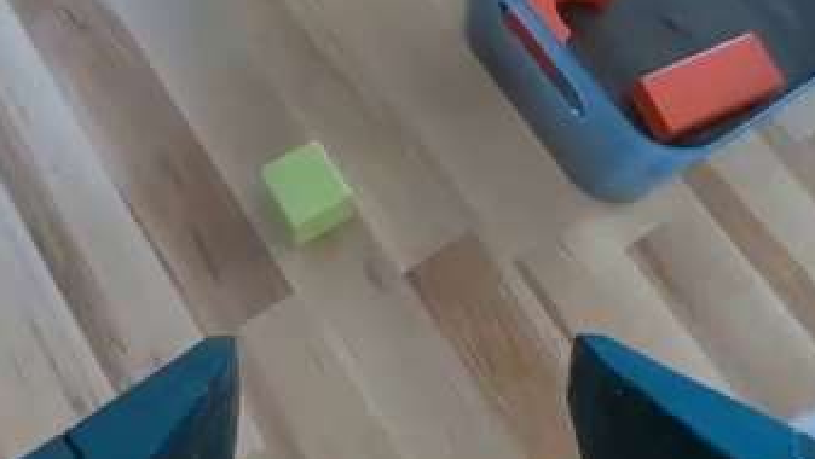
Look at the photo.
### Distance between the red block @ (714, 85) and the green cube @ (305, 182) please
Somewhere around 19.6cm.

